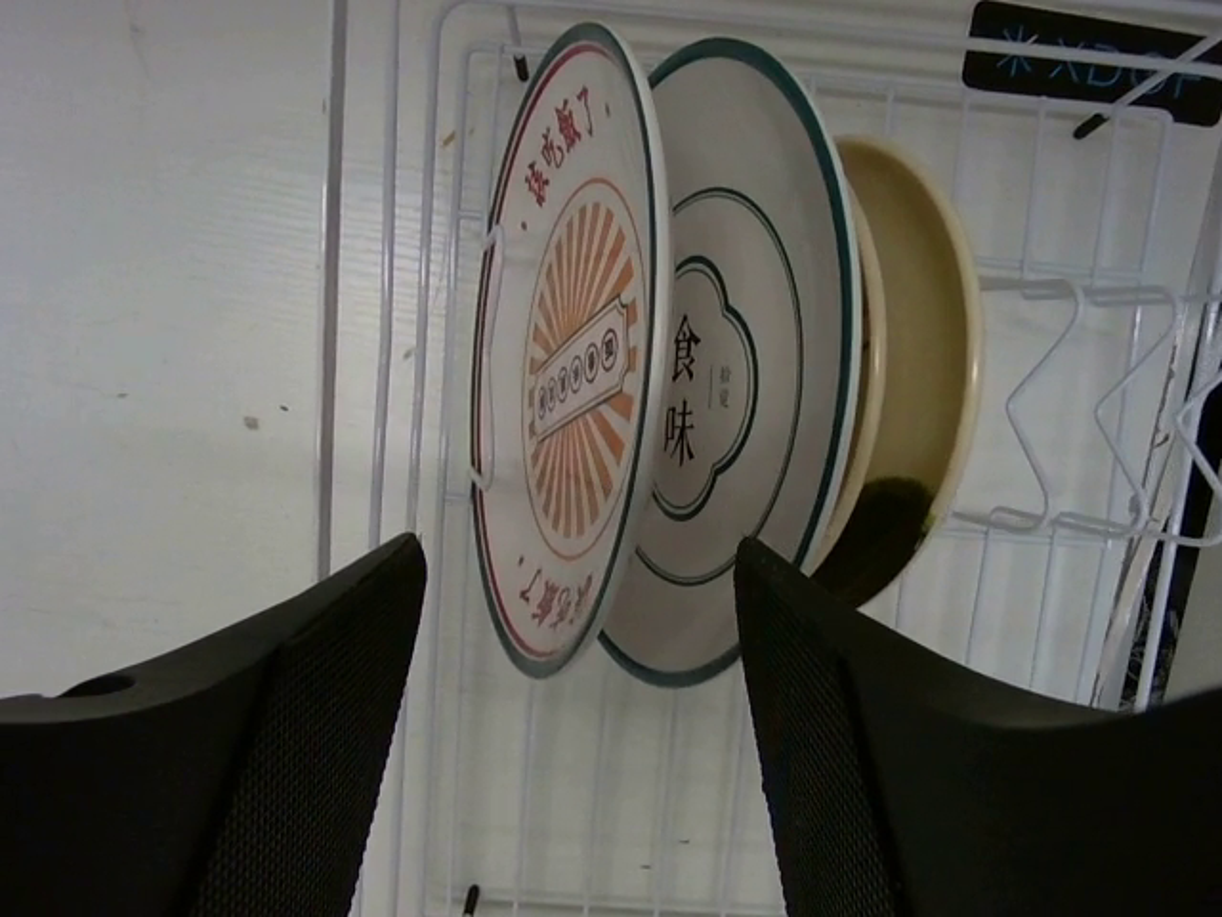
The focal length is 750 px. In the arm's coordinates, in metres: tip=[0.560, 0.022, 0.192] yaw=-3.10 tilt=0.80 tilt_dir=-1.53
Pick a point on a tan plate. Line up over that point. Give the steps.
Tan plate: at (930, 400)
Going straight down, the gripper lands at: (596, 471)
Error right in the picture: about 0.084 m
Error up in the picture: about 0.032 m
Picture right, in the arm's axes = (cos(yaw), sin(yaw)) = (cos(-3.10), sin(-3.10)) = (-0.999, -0.042)
Picture up, in the arm's axes = (-sin(yaw), cos(yaw)) = (0.042, -0.999)
Move = error right * picture right + error up * picture up = 0.084 * (-0.999, -0.042) + 0.032 * (0.042, -0.999) = (-0.083, -0.035) m
New position = tip + move = (0.560, 0.022) + (-0.083, -0.035) = (0.477, -0.013) m
Length of the move = sqrt((-0.083)^2 + (-0.035)^2) = 0.090 m
Lined up already (within 0.02 m)? 0.090 >= 0.02, so no
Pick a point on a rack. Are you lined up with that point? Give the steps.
Rack: at (587, 791)
Going straight down, the gripper lands at: (596, 471)
Error right in the picture: about -0.003 m
Error up in the picture: about -0.149 m
Picture right, in the arm's axes = (cos(yaw), sin(yaw)) = (cos(-3.10), sin(-3.10)) = (-0.999, -0.042)
Picture up, in the arm's axes = (-sin(yaw), cos(yaw)) = (0.042, -0.999)
Move = error right * picture right + error up * picture up = -0.003 * (-0.999, -0.042) + (-0.149) * (0.042, -0.999) = (-0.003, 0.149) m
New position = tip + move = (0.560, 0.022) + (-0.003, 0.149) = (0.557, 0.171) m
Length of the move = sqrt((-0.003)^2 + 0.149^2) = 0.149 m
Lined up (within 0.02 m)? 0.149 >= 0.02, so no
